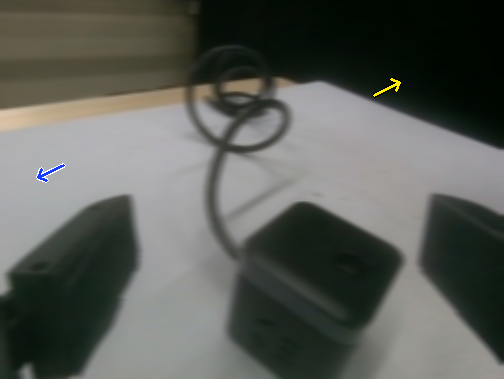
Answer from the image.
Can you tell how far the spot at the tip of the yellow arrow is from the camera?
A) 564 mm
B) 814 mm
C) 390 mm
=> B
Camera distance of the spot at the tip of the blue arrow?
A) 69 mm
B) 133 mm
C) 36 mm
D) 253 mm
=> D
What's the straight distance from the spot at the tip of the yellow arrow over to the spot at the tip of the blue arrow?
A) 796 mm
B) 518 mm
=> A
